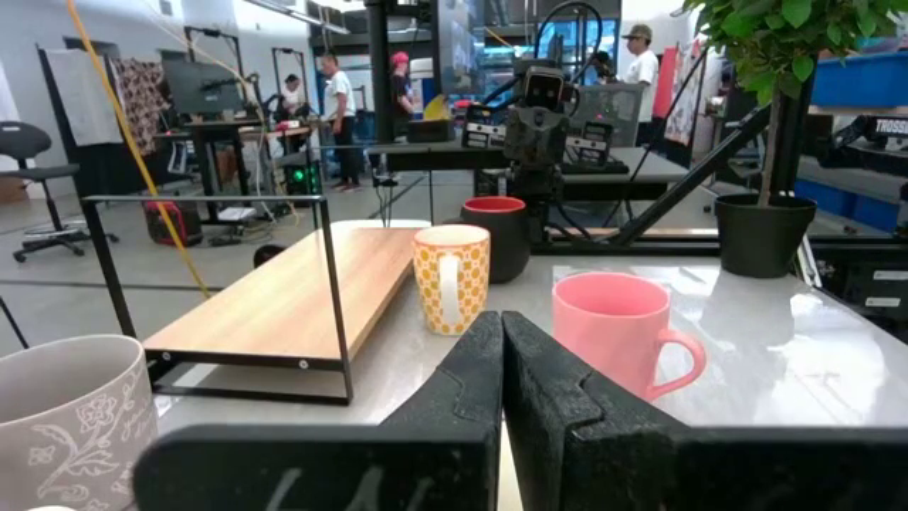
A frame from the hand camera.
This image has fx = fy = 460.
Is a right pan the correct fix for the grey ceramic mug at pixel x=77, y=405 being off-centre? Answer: No
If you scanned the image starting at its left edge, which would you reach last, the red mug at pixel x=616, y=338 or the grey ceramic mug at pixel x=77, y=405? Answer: The red mug
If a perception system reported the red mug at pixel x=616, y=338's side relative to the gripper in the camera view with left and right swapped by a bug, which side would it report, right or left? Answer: Left
